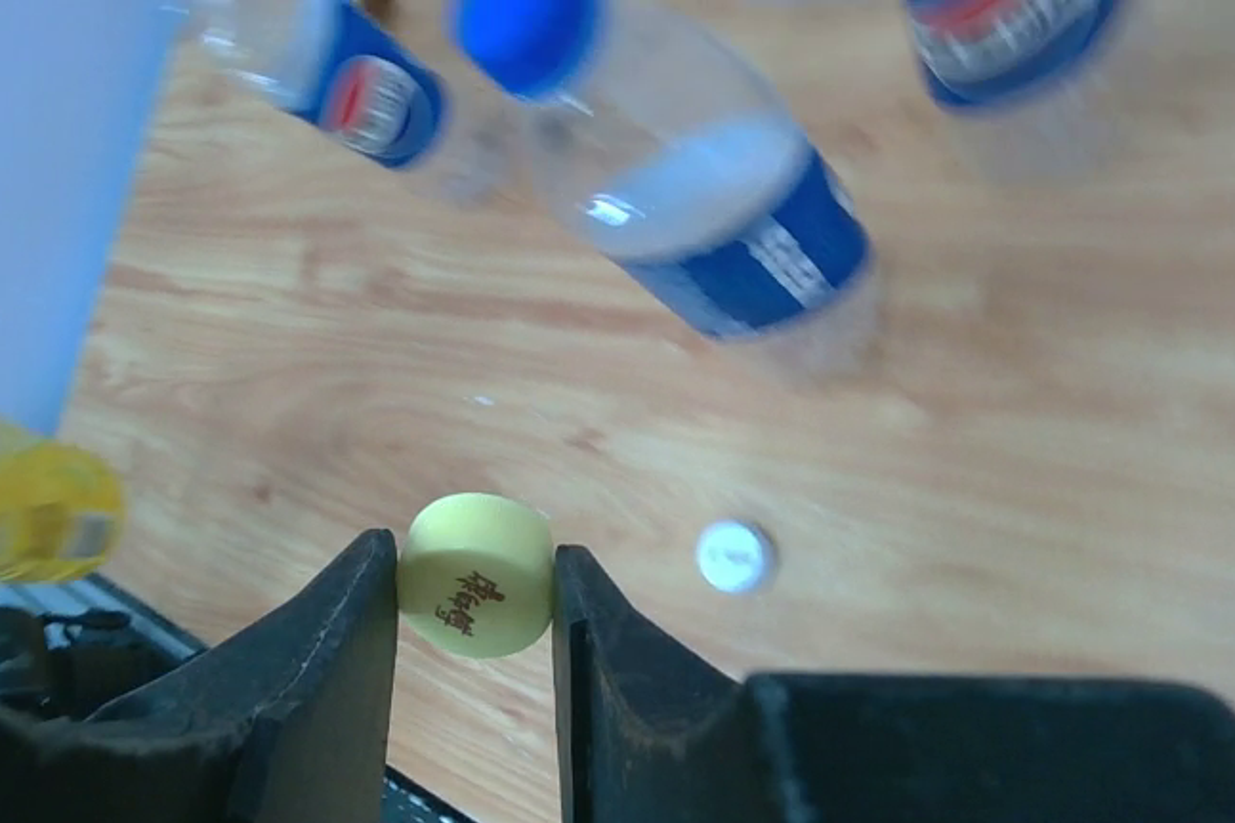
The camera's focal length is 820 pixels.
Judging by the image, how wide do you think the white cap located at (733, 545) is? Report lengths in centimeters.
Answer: 3.2
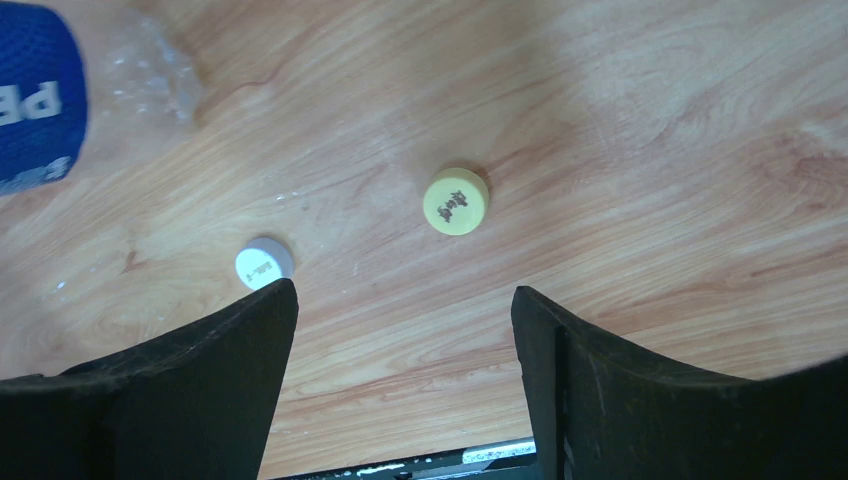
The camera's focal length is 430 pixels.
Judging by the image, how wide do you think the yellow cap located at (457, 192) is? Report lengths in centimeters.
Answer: 2.8
